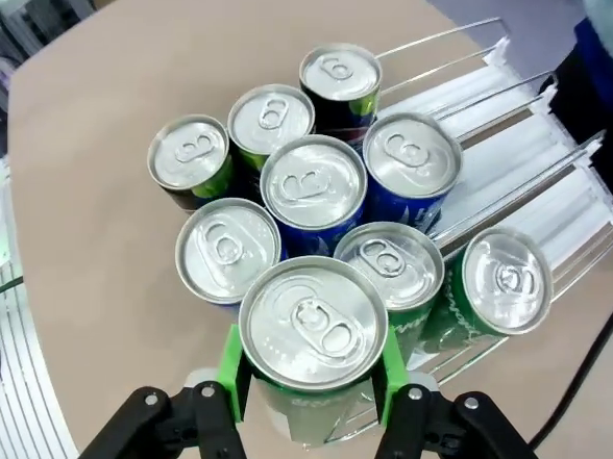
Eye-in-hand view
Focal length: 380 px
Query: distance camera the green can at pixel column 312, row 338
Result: roughly 114 mm
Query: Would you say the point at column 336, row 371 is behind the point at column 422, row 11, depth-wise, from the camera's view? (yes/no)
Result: no
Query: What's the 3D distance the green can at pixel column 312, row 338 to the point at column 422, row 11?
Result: roughly 455 mm
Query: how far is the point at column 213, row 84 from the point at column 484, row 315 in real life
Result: roughly 363 mm
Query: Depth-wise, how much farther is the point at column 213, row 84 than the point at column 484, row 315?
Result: roughly 242 mm
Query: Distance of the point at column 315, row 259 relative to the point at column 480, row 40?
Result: roughly 1846 mm
